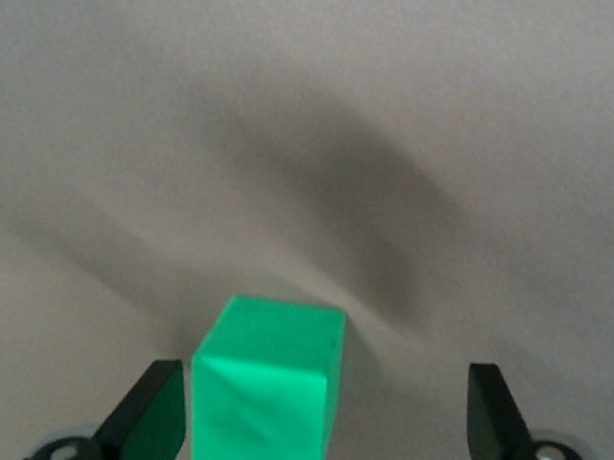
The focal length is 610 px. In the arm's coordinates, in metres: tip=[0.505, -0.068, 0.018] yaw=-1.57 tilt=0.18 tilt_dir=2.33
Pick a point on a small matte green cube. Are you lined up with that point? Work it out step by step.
Small matte green cube: pixel (270, 391)
Spot straight below the gripper: (325, 412)
Gap right in the image ≈ -0.008 m
Gap up in the image ≈ 0.018 m
Image right, in the arm's axes = (cos(yaw), sin(yaw)) = (cos(-1.57), sin(-1.57)) = (0.001, -1.000)
Image up, in the arm's axes = (-sin(yaw), cos(yaw)) = (1.000, 0.001)
Move = gap right * image right + gap up * image up = -0.008 * (0.001, -1.000) + 0.018 * (1.000, 0.001) = (0.018, 0.008) m
Goal = tip + move = (0.505, -0.068) + (0.018, 0.008) = (0.523, -0.060) m
Length of the move = sqrt(0.018^2 + 0.008^2) = 0.01970 m
Lined up (within 0.02 m)? 0.01970 < 0.02, so yes
